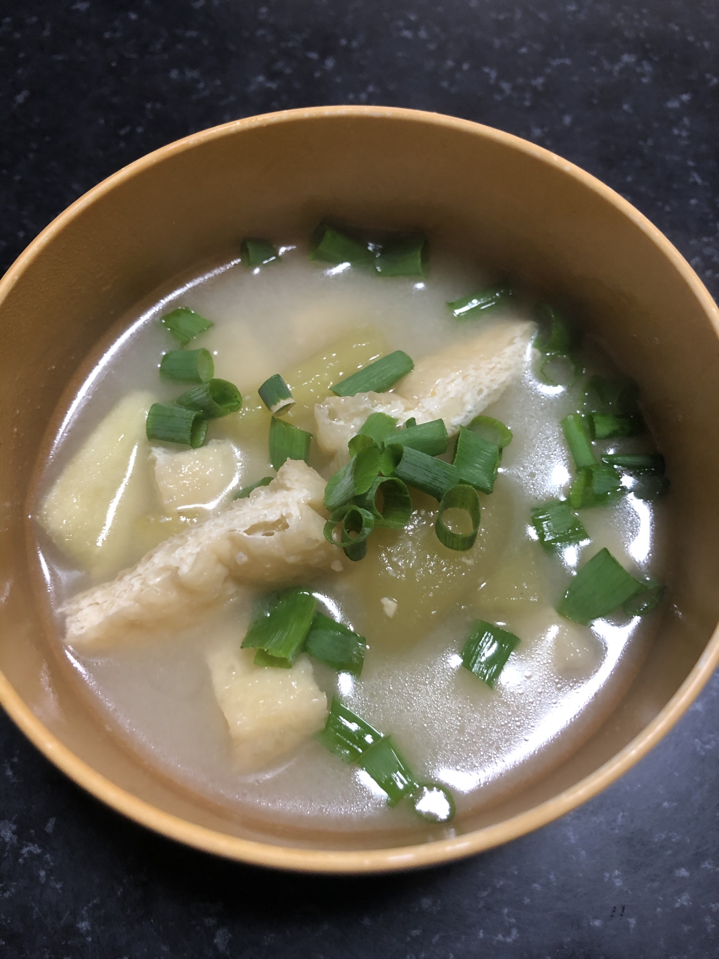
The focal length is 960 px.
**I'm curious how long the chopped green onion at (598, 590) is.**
1.2 cm.

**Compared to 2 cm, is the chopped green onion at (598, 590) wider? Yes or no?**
No.

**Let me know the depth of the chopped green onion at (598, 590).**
14.7 cm.

